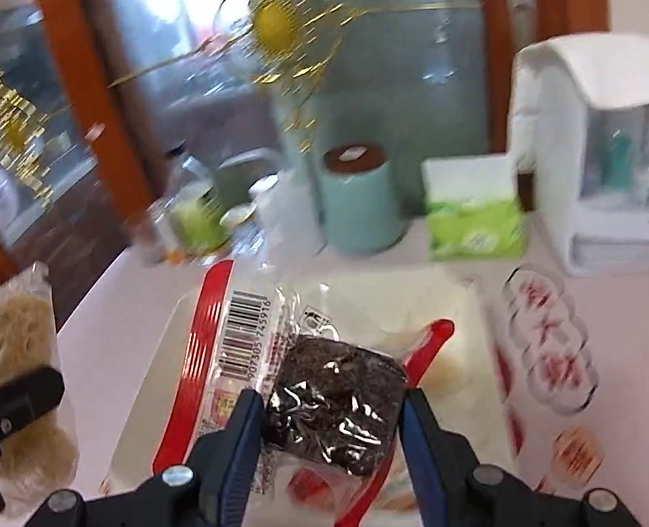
Is the point at (464, 299) less than 560 millimeters from the camera? Write 1 for yes and 0 for no. -> 1
Is the point at (521, 76) less than 300 millimeters from the camera? Write 1 for yes and 0 for no. -> 0
Is the point at (558, 83) less than 300 millimeters from the camera? Write 1 for yes and 0 for no. -> 0
Is the point at (115, 129) less than 1300 millimeters from the camera? Write 1 for yes and 0 for no. -> 1
Is the point at (504, 43) less than 970 millimeters from the camera? Write 1 for yes and 0 for no. -> 1
Is the point at (15, 374) less than 300 millimeters from the camera? Write 1 for yes and 0 for no. -> 1
the point at (426, 147) further than 400 millimeters from cam
Write 1 for yes and 0 for no. -> 1
Kindly provide the distance between the point at (504, 43) and the point at (115, 129). (in millimetres) -> Around 633 millimeters, point to point.
